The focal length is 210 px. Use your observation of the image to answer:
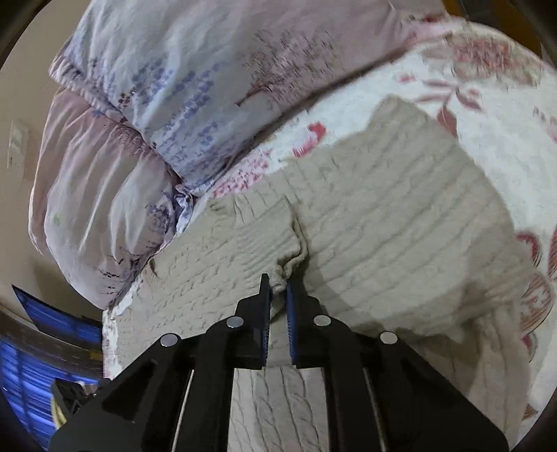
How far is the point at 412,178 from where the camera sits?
0.096m

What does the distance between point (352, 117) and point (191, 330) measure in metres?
0.252

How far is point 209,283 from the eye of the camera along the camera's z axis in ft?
0.605

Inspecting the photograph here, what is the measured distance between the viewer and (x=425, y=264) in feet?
0.263

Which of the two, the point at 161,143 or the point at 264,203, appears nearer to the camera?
the point at 264,203

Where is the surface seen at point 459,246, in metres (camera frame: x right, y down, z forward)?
(0.080, 0.009, 0.069)

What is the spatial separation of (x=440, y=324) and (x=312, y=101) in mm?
258

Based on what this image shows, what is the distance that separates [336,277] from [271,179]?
11.6cm

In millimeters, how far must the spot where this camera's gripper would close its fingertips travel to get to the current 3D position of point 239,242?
66

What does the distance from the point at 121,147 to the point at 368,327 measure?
1.163 feet

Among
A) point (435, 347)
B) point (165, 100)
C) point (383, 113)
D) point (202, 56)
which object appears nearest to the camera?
point (435, 347)

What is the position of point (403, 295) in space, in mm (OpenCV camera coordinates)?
(58, 32, 83)

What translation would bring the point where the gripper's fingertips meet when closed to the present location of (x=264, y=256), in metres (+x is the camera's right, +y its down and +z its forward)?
(-0.010, -0.015, 0.020)

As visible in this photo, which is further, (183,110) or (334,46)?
(183,110)

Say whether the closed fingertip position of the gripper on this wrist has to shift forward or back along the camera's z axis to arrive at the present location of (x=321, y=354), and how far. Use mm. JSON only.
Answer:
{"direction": "back", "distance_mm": 64}

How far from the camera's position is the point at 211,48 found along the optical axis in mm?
156

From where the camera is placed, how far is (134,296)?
31.6 cm

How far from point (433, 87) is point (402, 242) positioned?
16.6 centimetres

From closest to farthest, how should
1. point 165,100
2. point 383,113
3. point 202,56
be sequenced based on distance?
point 383,113
point 202,56
point 165,100

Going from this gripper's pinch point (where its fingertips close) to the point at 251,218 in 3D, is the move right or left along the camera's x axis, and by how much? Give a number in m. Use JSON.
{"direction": "left", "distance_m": 0.024}

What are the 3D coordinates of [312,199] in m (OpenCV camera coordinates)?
(0.025, -0.019, 0.152)

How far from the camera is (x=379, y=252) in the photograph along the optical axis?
0.100 meters

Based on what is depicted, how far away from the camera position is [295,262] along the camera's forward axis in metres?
0.128

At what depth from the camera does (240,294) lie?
150mm

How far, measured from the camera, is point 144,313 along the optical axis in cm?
26.1

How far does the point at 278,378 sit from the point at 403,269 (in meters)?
0.097

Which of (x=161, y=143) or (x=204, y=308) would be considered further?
(x=161, y=143)
